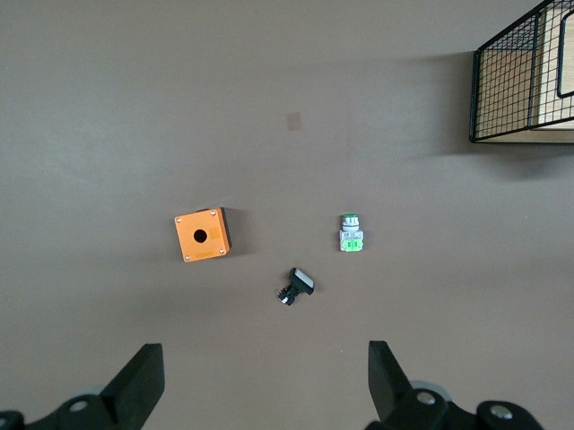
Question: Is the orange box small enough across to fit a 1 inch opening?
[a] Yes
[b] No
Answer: [b] No

